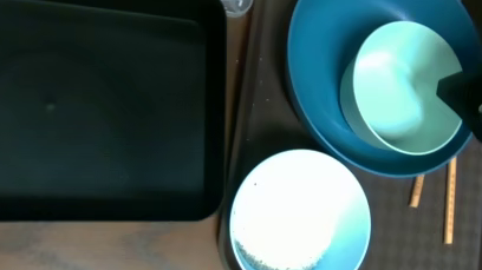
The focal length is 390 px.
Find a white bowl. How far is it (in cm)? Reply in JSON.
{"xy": [404, 122], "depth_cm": 37.7}
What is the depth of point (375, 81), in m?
0.38
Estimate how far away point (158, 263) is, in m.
0.32
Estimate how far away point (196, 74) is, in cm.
33.4
